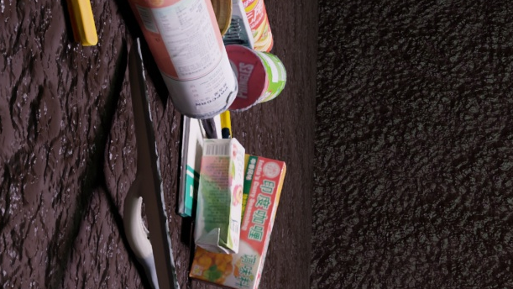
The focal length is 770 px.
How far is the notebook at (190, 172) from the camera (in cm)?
93.4
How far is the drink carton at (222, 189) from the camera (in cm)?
87.2
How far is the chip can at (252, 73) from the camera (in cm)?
93.1
